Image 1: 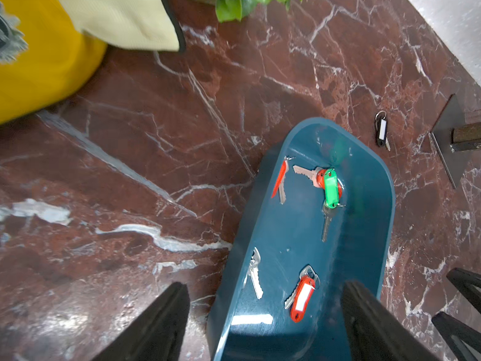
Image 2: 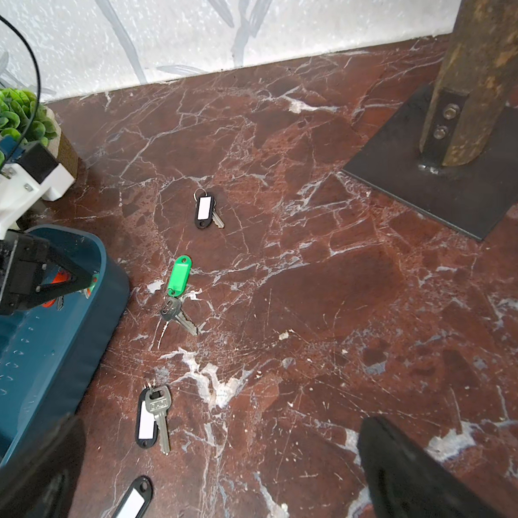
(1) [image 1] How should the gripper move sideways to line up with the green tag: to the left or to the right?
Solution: right
